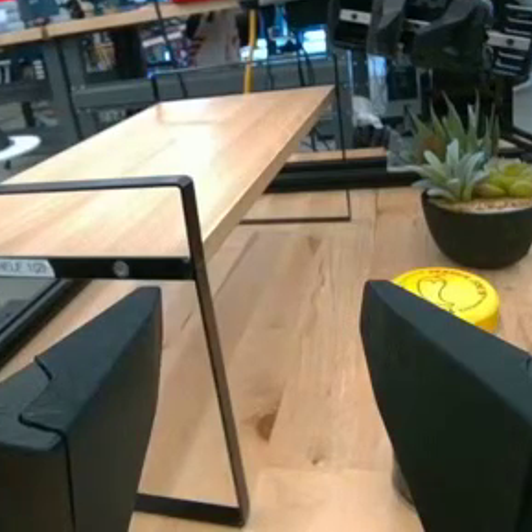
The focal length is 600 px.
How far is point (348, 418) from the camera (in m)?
0.36
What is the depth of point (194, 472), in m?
0.34
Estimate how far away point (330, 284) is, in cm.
51.6
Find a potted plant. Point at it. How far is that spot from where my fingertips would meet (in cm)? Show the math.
Where the fingertips would meet: pixel (270, 311), depth ≈ 11.0 cm
Potted plant: pixel (486, 190), depth ≈ 47.5 cm
Forward = object depth - fingertip depth = 47.5 - 11.0 = 36.5 cm
Right of the fingertips ≈ 20.7 cm
Down from the fingertips ≈ -3.2 cm
Distance = sqrt(forward^2 + right^2 + down^2) = sqrt(36.5^2 + 20.7^2 + (-3.2)^2) = 42.1 cm
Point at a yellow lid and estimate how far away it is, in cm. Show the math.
Pixel: (453, 289)
Opposite edges: (417, 271), (497, 311)
Span in pixels = sqrt((497 - 417)^2 + (311 - 271)^2) = 89 px
Actual span ≈ 4.0 cm
Distance = focal length * actual span / span in pixels = 600 * 4.0 / 89 = 27.0 cm
